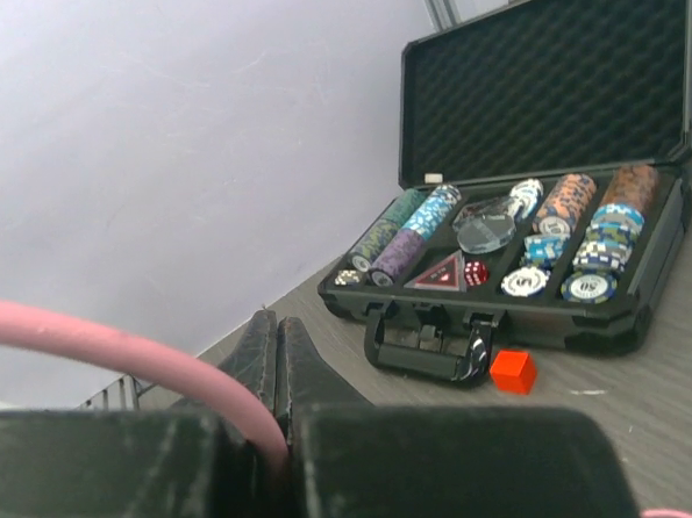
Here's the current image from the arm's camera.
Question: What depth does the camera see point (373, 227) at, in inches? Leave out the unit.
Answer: 25

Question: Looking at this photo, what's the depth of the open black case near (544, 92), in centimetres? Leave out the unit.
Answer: 61

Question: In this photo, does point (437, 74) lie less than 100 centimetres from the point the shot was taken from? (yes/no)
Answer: Yes.

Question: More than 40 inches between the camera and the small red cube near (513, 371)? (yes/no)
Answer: No.

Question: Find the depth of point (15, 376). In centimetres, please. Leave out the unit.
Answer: 68

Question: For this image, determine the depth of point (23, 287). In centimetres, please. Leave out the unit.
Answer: 65

